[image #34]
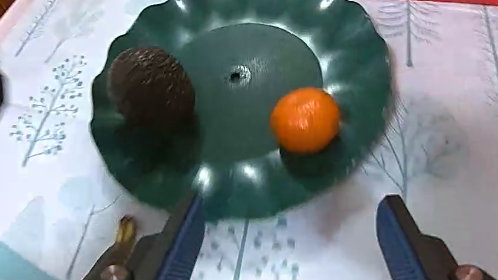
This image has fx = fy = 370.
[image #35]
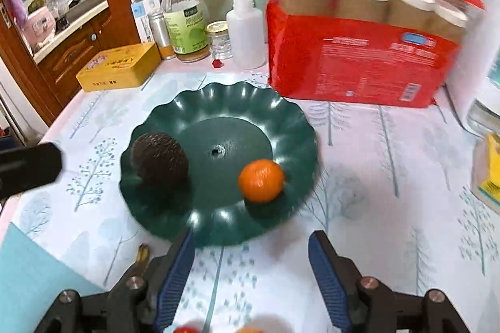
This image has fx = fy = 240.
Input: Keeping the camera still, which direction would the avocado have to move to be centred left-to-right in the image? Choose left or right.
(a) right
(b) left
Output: (a) right
